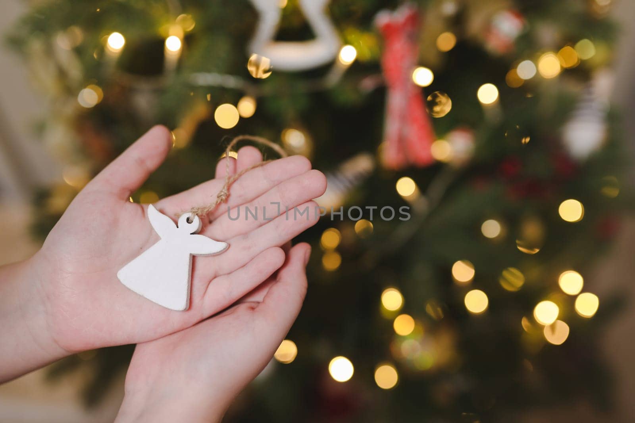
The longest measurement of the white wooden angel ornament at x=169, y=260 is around 2.1 in.
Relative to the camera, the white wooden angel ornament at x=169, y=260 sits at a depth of 10.1 in.
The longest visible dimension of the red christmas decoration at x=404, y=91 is 4.4 in.
